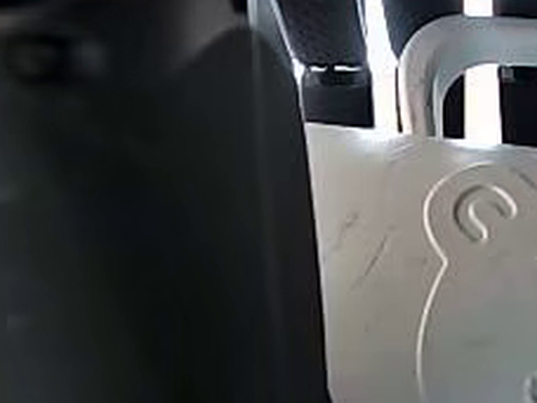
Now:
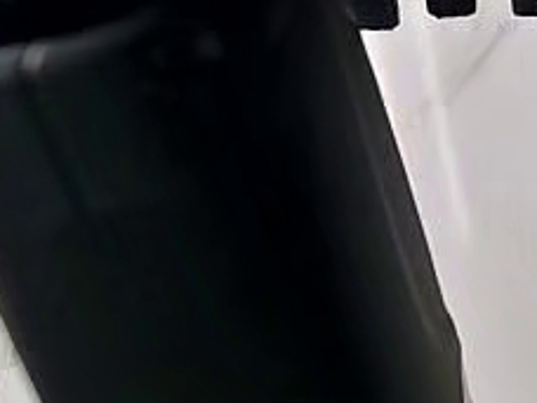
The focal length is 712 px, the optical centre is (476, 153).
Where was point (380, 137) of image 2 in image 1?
on the gripper
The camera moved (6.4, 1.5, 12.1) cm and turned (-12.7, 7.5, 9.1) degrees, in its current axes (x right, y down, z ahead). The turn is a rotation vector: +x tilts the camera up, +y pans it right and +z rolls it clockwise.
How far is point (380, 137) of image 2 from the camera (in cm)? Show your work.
Match in image 1: it moves with the camera, so can't triangulate
Estimated depth ≈ 6.3 cm
